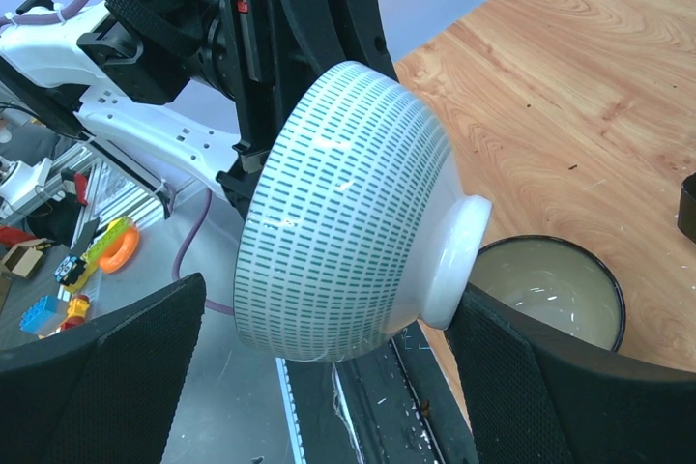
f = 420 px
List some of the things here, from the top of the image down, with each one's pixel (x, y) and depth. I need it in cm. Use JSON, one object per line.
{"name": "orange toy", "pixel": [122, 249], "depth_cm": 74.4}
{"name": "cardboard box", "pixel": [23, 258], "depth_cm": 284.6}
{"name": "blue toy block", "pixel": [46, 314], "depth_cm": 67.3}

